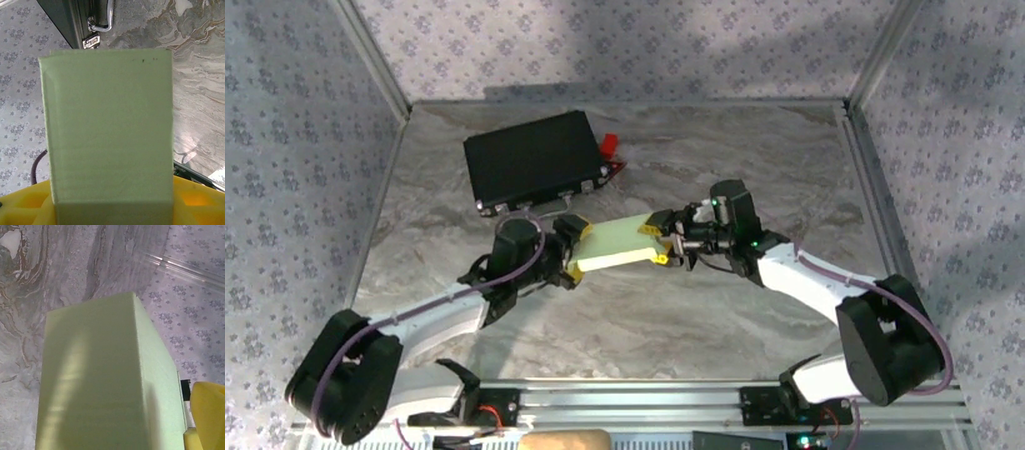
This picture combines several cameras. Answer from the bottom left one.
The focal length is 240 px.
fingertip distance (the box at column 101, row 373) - 0.8 inches
